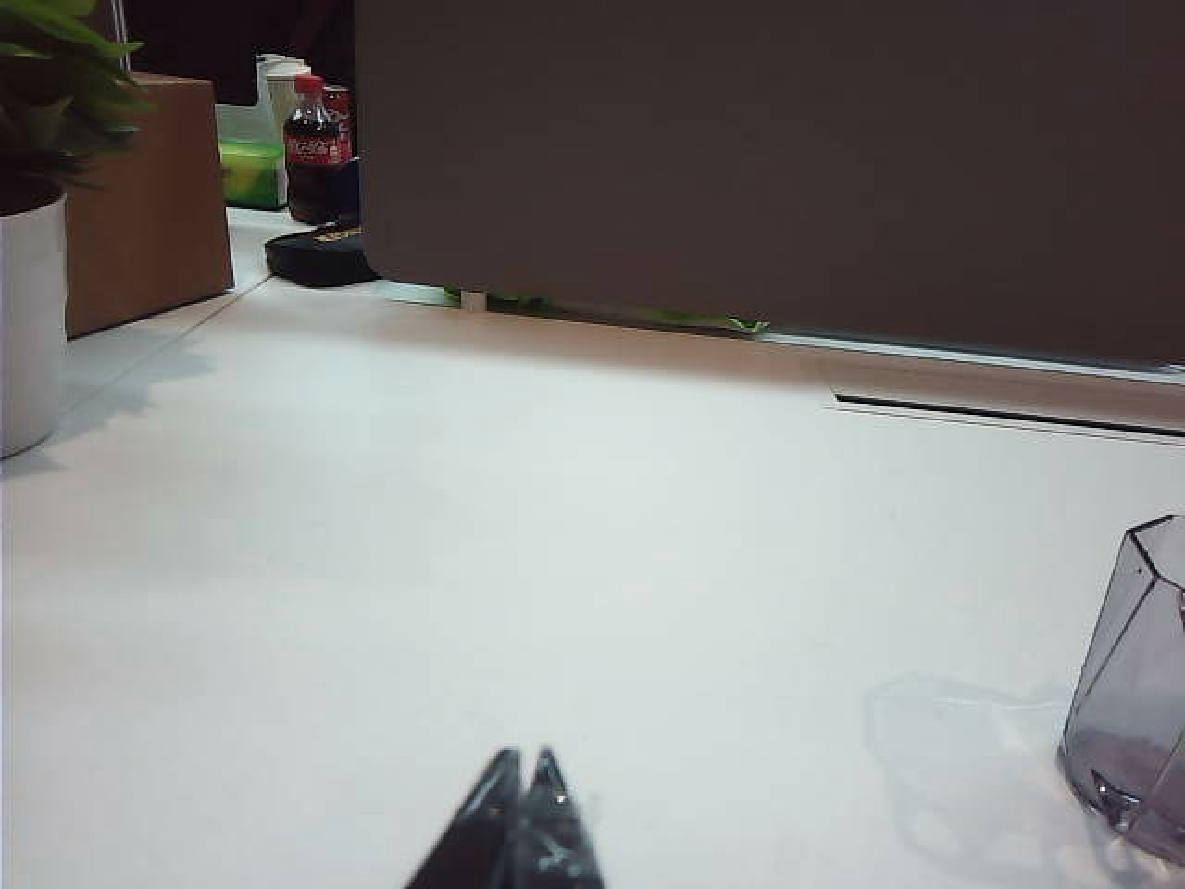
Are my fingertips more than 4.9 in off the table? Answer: yep
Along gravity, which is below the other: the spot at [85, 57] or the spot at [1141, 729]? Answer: the spot at [1141, 729]
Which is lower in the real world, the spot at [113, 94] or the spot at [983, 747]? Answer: the spot at [983, 747]
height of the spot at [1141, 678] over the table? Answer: approx. 2.7 in
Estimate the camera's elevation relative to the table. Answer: approx. 9.8 in
